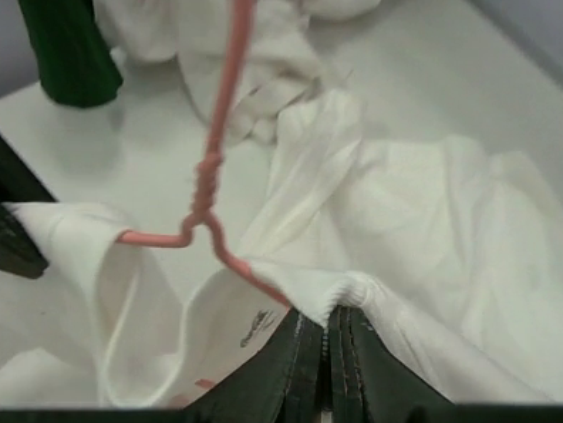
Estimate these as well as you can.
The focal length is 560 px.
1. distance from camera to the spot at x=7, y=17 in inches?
The spot at x=7, y=17 sits about 25.5 in away.
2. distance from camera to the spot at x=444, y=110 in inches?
The spot at x=444, y=110 sits about 24.2 in away.
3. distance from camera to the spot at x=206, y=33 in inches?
The spot at x=206, y=33 sits about 23.2 in away.
